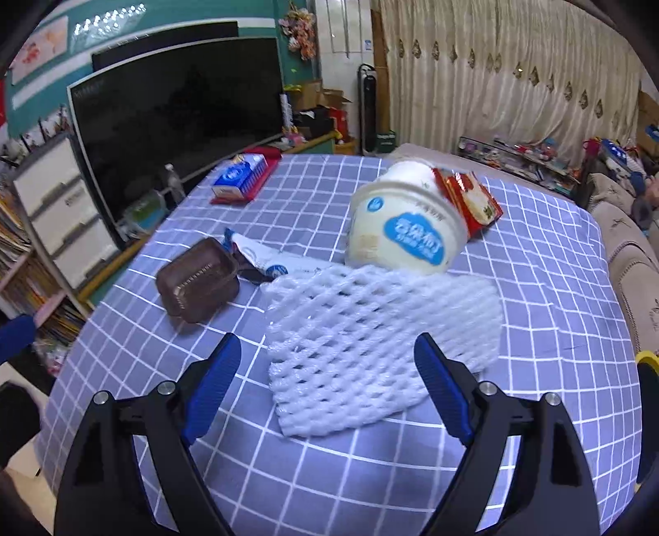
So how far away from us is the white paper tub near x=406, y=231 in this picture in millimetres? 145 mm
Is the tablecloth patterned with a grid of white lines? Yes, it is.
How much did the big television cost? Can't tell from the photo.
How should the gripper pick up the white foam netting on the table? Pinch it gently so it doesn't tear.
